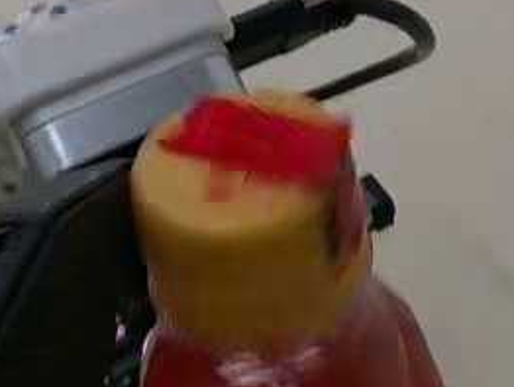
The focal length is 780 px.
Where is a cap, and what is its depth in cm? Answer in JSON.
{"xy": [240, 199], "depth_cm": 9.0}
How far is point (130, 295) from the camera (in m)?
0.093
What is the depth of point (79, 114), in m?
0.143
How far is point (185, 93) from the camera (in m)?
0.148
